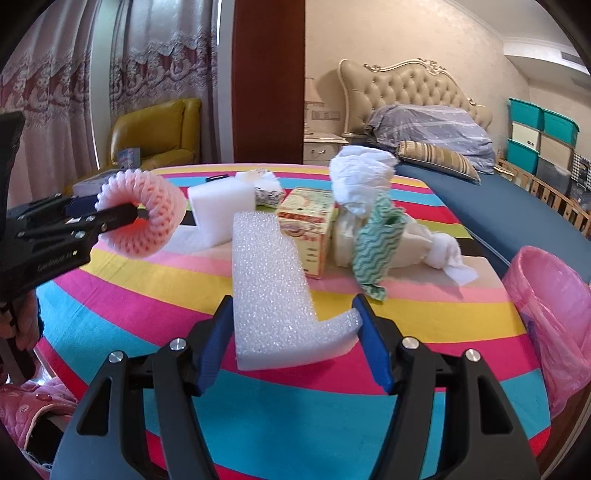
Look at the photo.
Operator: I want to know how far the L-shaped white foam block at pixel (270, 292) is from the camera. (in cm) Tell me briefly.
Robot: Roughly 10.7 cm.
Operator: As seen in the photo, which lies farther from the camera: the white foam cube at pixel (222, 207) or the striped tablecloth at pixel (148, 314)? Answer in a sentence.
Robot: The white foam cube is farther.
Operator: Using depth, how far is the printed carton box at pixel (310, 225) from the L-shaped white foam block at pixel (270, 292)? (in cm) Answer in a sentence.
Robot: That's roughly 9.4 cm.
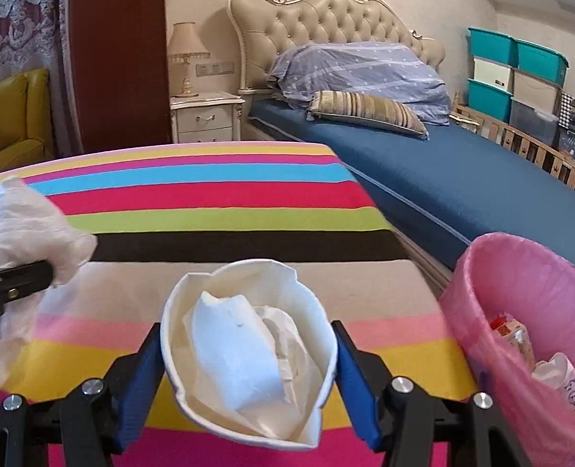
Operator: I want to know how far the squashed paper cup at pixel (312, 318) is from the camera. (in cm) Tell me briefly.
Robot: Roughly 10.9 cm.
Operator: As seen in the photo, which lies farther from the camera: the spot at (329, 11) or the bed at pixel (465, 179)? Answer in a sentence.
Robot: The spot at (329, 11) is farther.
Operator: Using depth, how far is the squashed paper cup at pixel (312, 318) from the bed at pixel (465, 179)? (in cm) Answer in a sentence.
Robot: That's roughly 97.0 cm.
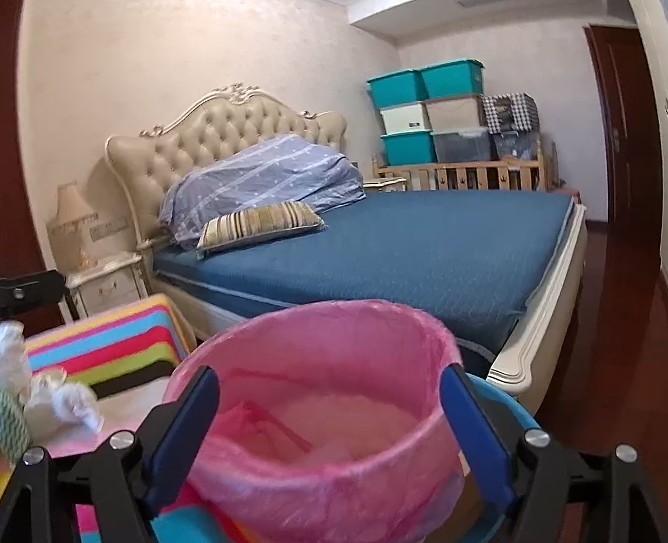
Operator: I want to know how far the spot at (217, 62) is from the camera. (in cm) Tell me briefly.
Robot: Roughly 215.5 cm.
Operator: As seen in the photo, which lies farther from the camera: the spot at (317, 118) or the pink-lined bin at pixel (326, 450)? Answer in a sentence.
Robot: The spot at (317, 118) is farther.
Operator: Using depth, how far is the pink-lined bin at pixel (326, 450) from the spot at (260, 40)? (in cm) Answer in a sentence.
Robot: That's roughly 303.4 cm.
